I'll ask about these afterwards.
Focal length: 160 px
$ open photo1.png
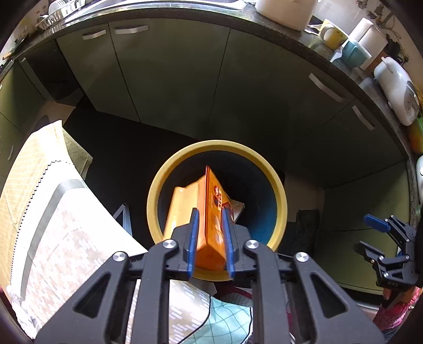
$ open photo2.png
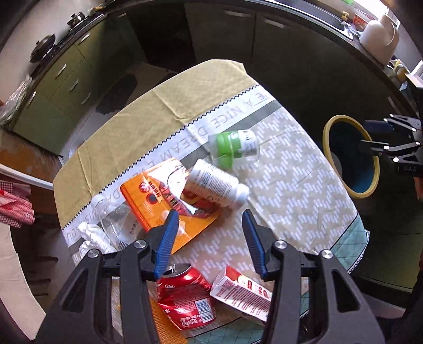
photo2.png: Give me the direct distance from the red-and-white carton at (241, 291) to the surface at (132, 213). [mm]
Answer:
about 189 millimetres
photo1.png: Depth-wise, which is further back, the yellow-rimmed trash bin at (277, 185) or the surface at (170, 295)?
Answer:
the yellow-rimmed trash bin at (277, 185)
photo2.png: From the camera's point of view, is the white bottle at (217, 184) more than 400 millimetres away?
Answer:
no
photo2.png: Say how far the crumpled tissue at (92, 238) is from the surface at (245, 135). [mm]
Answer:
about 290 millimetres
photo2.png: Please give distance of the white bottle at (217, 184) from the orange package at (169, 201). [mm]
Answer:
about 69 millimetres
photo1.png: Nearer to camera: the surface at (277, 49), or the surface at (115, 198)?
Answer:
the surface at (277, 49)
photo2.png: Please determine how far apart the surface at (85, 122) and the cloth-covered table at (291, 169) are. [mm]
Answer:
about 1793 millimetres
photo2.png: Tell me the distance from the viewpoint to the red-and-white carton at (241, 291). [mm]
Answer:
about 169 millimetres
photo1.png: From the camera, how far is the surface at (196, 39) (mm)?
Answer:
about 327 millimetres
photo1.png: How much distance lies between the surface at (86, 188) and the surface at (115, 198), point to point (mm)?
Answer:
about 679 millimetres
